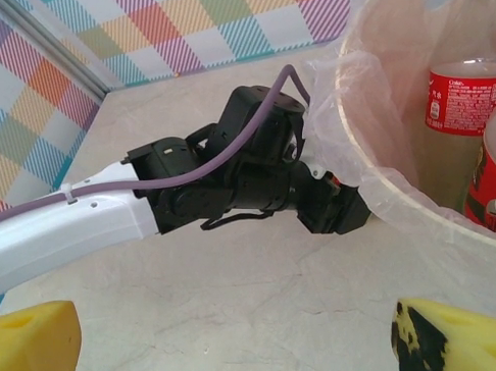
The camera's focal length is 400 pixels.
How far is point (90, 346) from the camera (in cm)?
62.4
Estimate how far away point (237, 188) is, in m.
0.369
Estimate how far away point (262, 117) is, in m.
0.342
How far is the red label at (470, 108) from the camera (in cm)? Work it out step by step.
Actual size ≈ 4.2 cm
Endpoints: (470, 135), (472, 79)
Size in the image = √((472 - 470)² + (135 - 79)²) = 56 px
Depth = focal length · actual size / size in the image = 400 · 4.2 / 56 = 30.0 cm
